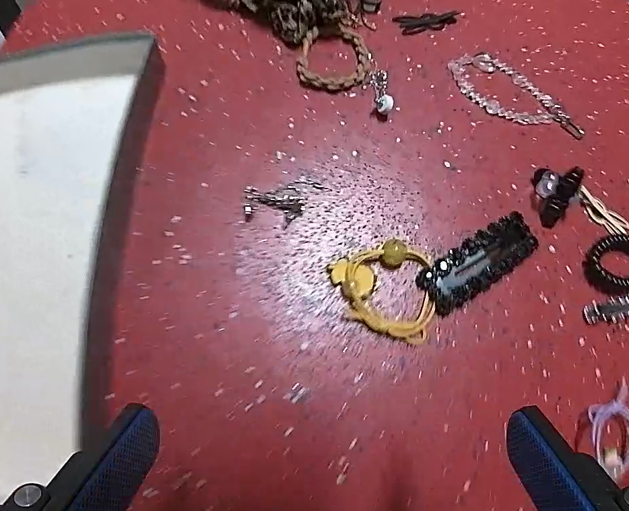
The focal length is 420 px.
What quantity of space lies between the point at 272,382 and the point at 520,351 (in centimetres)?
14.2

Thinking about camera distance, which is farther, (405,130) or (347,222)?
(405,130)

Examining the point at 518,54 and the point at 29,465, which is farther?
the point at 518,54

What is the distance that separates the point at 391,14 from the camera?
0.944 ft

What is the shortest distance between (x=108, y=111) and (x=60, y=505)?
24.9 cm

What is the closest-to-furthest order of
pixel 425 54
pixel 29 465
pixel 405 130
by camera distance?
1. pixel 29 465
2. pixel 405 130
3. pixel 425 54

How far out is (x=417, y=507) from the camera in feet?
0.613

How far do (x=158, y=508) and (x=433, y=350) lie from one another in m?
0.172

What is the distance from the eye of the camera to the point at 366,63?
0.261 metres

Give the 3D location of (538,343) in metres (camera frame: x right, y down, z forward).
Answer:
(0.132, 0.050, 0.217)

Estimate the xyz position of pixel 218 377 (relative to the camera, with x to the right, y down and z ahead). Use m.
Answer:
(-0.049, 0.062, 0.202)

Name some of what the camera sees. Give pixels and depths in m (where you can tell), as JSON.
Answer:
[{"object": "clear bead bracelet", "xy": [512, 93]}, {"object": "black beaded clip", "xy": [481, 269], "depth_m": 0.221}, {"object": "yellow hair tie", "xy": [381, 293]}, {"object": "red speckled table", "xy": [260, 466], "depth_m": 0.190}, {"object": "braided brown bracelet", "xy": [333, 62]}]

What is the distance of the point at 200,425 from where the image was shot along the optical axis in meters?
0.194

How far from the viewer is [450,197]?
0.240 m

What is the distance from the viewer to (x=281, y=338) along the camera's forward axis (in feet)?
0.690

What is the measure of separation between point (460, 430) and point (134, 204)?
0.734 feet

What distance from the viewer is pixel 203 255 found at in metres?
0.221

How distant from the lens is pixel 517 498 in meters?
0.189
